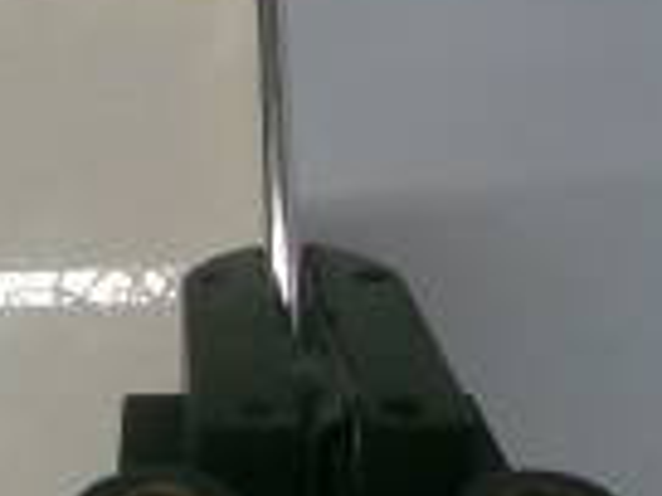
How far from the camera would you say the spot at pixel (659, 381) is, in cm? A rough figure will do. 16 centimeters
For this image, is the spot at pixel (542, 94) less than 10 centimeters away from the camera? no
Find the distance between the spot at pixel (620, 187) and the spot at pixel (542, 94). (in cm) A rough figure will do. 2 centimeters
